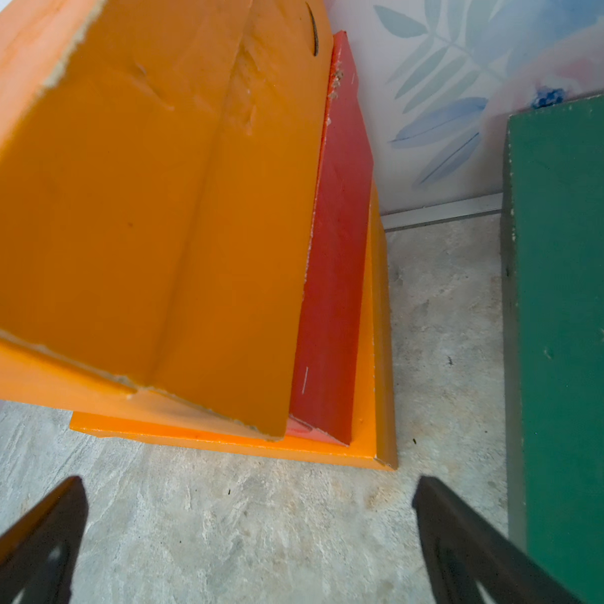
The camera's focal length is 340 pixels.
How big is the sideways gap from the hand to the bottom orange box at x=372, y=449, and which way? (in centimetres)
right: 7.5
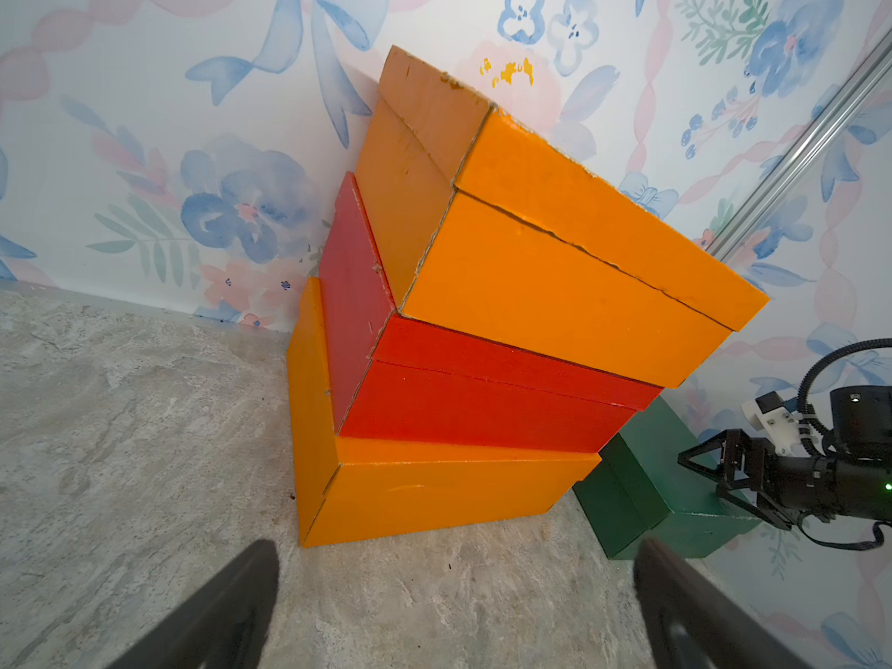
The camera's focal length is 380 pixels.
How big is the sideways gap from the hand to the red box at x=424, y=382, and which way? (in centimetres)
left: 2.7
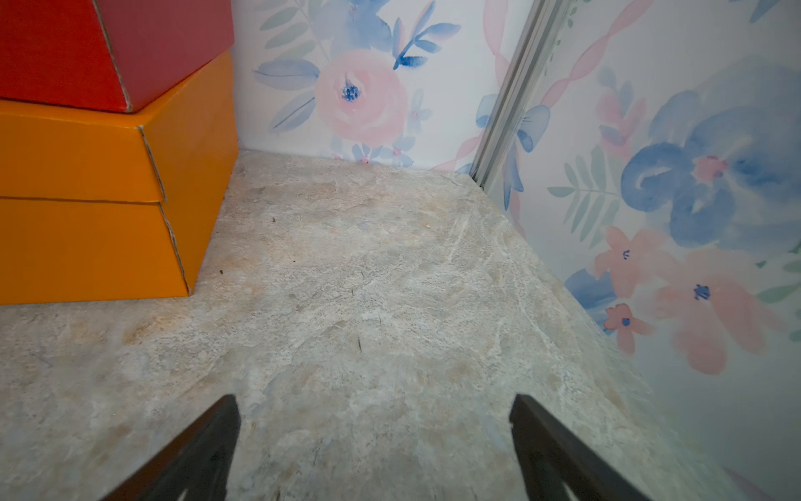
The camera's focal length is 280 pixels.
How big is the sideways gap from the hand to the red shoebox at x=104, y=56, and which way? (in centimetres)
left: 12.4
